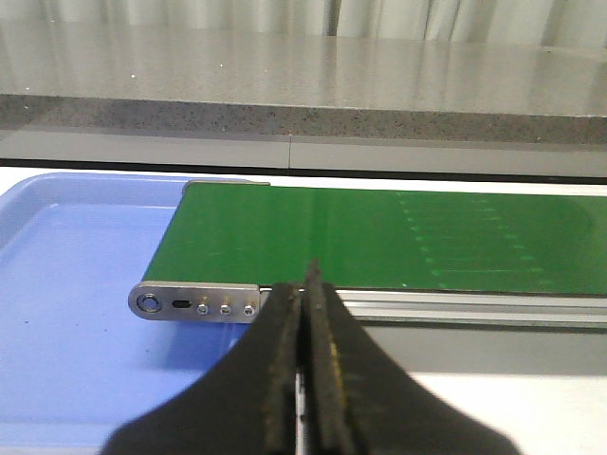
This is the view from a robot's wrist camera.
Depth comparison of the spot at pixel column 333, row 277 and the spot at pixel column 87, row 189: the farther is the spot at pixel column 87, row 189.
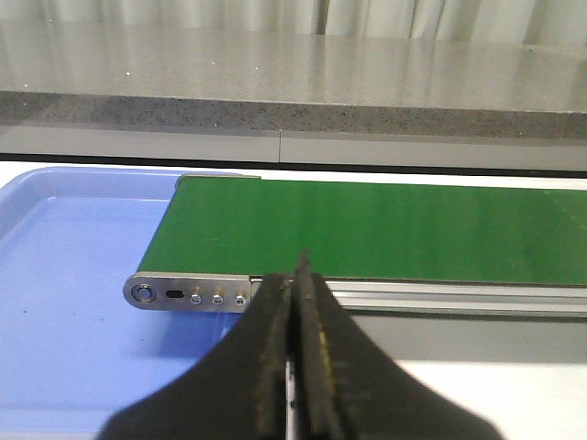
Depth comparison of the spot at pixel column 58, row 175 and the spot at pixel column 439, row 35: the farther is the spot at pixel column 439, row 35.
